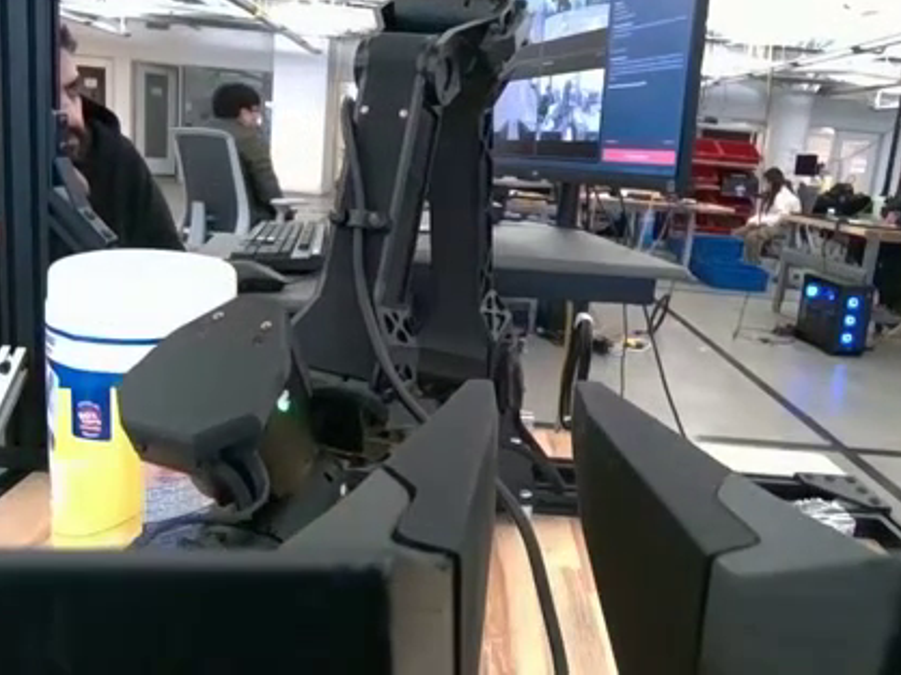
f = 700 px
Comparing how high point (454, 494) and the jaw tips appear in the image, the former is lower.
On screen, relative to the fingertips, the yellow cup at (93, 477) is lower.
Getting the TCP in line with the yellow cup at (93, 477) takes 22.2 cm left and 18.2 cm down.
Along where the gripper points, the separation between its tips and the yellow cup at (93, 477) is 23.4 cm.
